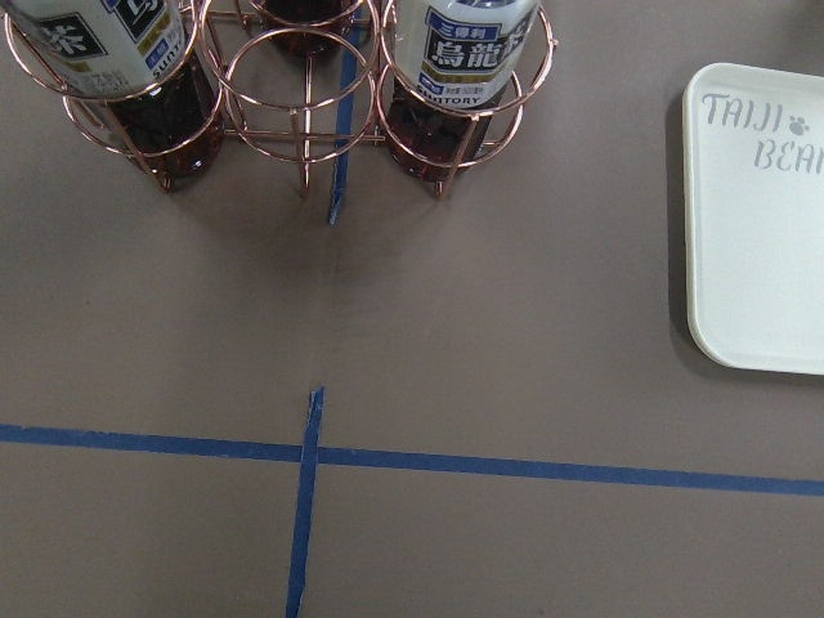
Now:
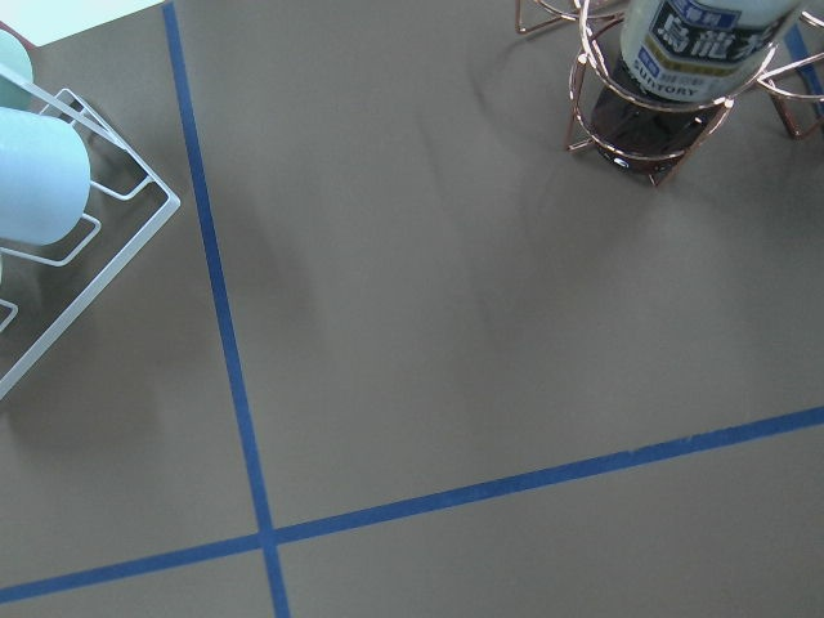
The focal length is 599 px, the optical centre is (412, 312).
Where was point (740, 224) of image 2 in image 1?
[223, 254]
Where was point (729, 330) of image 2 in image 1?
[167, 343]
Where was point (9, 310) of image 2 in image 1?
out of view
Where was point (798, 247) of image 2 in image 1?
[261, 292]
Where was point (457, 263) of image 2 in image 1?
out of view
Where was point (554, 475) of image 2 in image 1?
out of view
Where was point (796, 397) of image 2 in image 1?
[195, 423]
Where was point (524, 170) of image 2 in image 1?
[58, 130]
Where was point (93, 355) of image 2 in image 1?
out of view
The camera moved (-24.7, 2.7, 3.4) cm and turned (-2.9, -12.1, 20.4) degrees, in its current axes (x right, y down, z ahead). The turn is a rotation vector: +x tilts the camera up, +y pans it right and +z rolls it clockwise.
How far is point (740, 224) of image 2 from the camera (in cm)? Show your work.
Match in image 1: (223, 254)
Lens distortion: small
With the camera's turn undone = (223, 254) rotated by (2.9, 12.1, -20.4) degrees = (339, 272)
Shift in x = 339 − 740 = -401 px
Pixels from centre = 339 − 412 = -73 px
Depth = (focal length × move right − pixels from centre × move ahead) / shift = (599 × (-24.7) − (-73) × 3.4) / (-401) = (-14795.3 − (-248.2)) / (-401) = -14547.1 / (-401) = 36.3 cm
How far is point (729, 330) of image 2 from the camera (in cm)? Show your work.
Match in image 1: (167, 343)
Lens distortion: small
With the camera's turn undone = (167, 343) rotated by (2.9, 12.1, -20.4) degrees = (322, 369)
Shift in x = 322 − 729 = -407 px
Pixels from centre = 322 − 412 = -90 px
Depth = (focal length × move right − pixels from centre × move ahead) / shift = (599 × (-24.7) − (-90) × 3.4) / (-407) = (-14795.3 − (-306)) / (-407) = -14489.3 / (-407) = 35.6 cm
